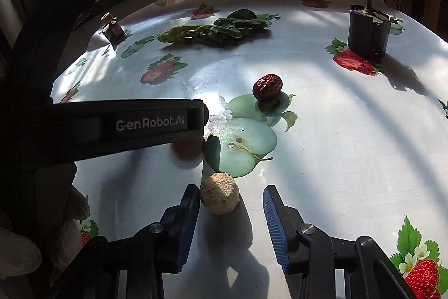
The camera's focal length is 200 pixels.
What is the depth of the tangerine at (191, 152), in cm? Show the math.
Actual size ~ 2.6 cm
Opposite edges: (172, 157), (202, 150)
Size in pixels = sqrt((202 - 172)**2 + (157 - 150)**2) = 31 px
Distance from the camera = focal length * actual size / size in pixels = 200 * 2.6 / 31 = 16.8 cm
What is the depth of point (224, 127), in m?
0.173
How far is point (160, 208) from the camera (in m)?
0.136
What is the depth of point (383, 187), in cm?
10.7
